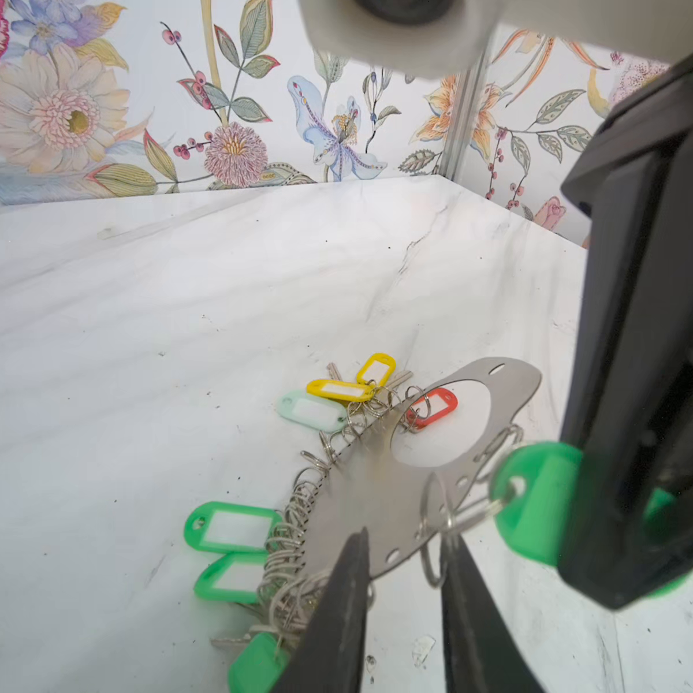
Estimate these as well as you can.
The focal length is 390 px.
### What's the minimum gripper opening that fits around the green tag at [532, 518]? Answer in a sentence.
I'd put it at 1.5 cm.

